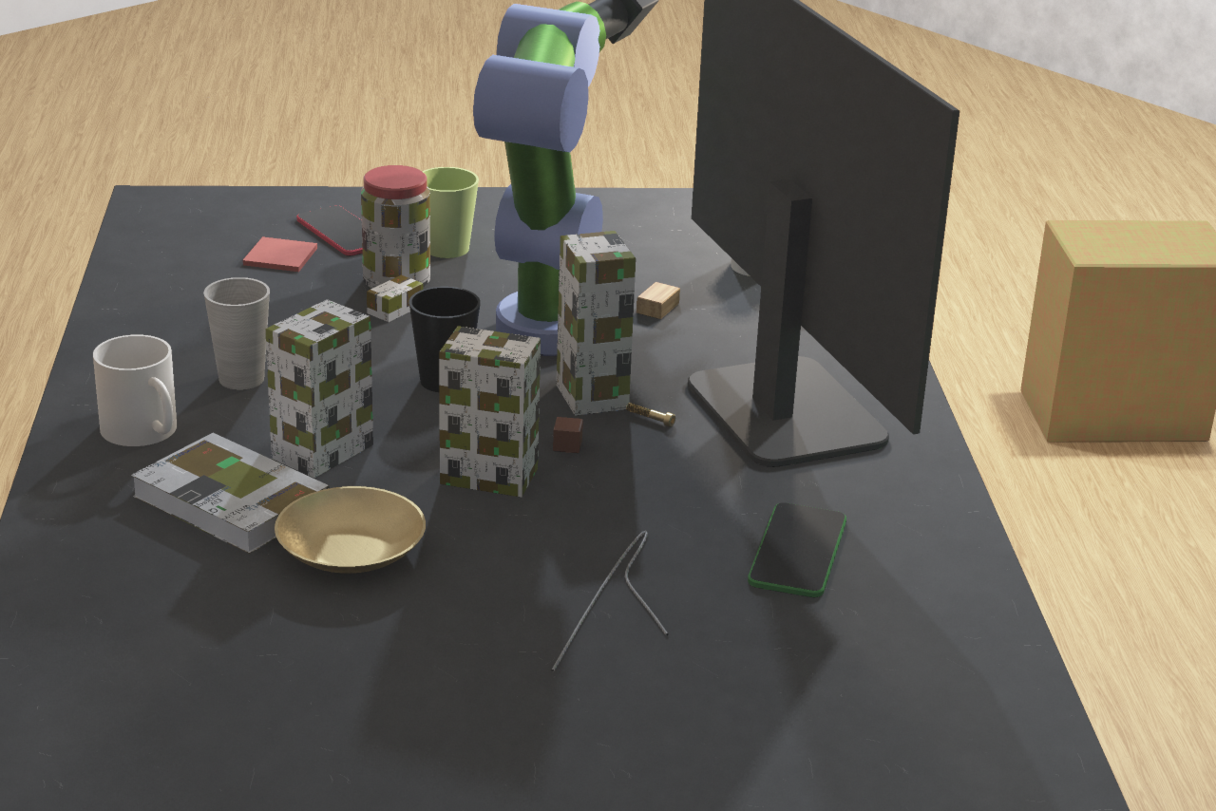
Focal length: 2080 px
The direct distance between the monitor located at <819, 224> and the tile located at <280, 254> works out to 0.81 m.
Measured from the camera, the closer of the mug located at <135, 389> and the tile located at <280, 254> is the mug.
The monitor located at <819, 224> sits 2.24 m from the camera.
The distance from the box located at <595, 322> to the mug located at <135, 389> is 0.51 m.
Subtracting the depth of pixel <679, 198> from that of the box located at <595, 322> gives -0.61 m.
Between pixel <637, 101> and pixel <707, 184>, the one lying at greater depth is pixel <637, 101>.
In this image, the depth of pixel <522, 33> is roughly 2.56 m.
